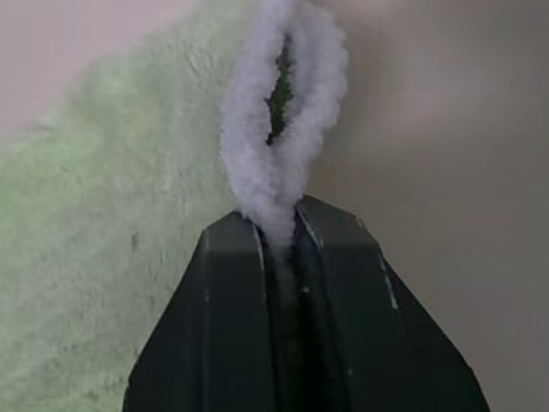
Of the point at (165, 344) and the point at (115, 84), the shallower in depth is the point at (165, 344).
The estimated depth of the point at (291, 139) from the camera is 0.101 meters.
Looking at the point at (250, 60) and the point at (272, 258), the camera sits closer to the point at (272, 258).
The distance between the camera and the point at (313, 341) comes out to 0.072 meters.
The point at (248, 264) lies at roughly 0.075 meters from the camera.
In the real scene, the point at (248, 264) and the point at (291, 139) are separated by 0.031 meters, point to point.
